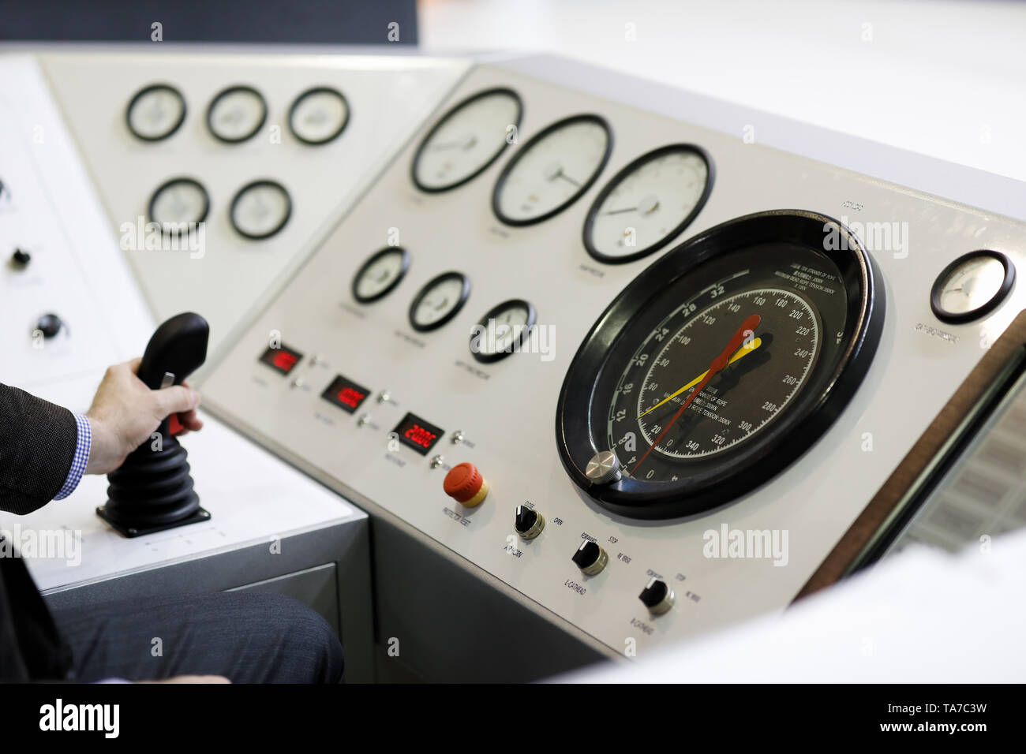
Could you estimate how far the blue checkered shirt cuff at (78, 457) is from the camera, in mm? 1342 mm
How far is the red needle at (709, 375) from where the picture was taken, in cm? 135.5 cm
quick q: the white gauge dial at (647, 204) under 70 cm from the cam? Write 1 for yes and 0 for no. 0
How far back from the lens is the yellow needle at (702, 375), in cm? 135.8 cm
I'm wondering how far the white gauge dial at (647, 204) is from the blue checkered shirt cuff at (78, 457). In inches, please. 23.9 in
